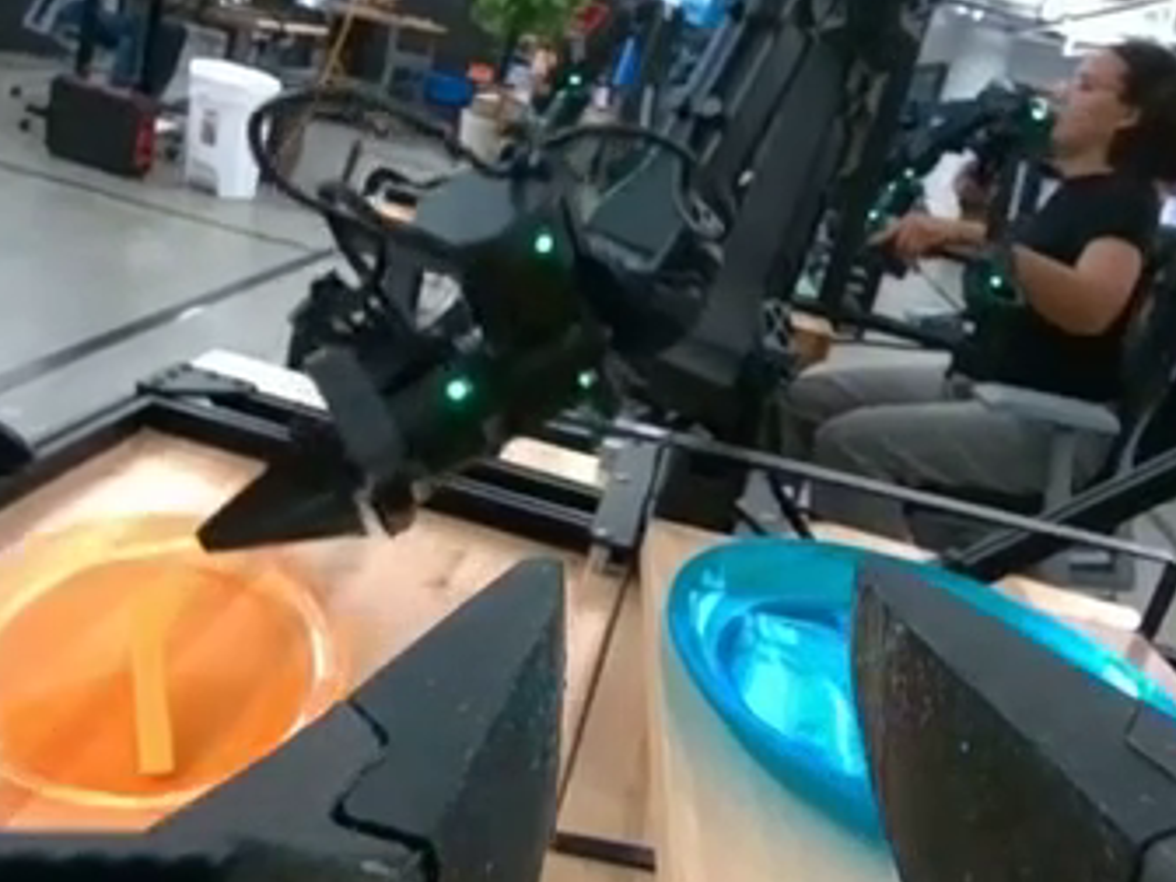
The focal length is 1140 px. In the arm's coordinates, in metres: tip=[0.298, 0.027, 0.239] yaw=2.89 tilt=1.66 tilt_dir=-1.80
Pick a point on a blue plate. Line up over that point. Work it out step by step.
Blue plate: at (764, 593)
Where the gripper would land: below the image
Offset right in the image ≈ 0.055 m
Offset up in the image ≈ 0.230 m
Image right, in the arm's axes = (cos(yaw), sin(yaw)) = (cos(2.89), sin(2.89)) = (-0.969, 0.249)
Image up, in the arm's axes = (-sin(yaw), cos(yaw)) = (-0.249, -0.969)
Move = offset right · image right + offset up · image up = 0.055 · (-0.969, 0.249) + 0.230 · (-0.249, -0.969) = (-0.111, -0.209) m
Goal = tip + move = (0.298, 0.027) + (-0.111, -0.209) = (0.187, -0.182) m
Length of the move = √((-0.111)² + (-0.209)²) = 0.237 m
Lined up before the move (within 0.02 m)? 0.237 ≥ 0.02, so no
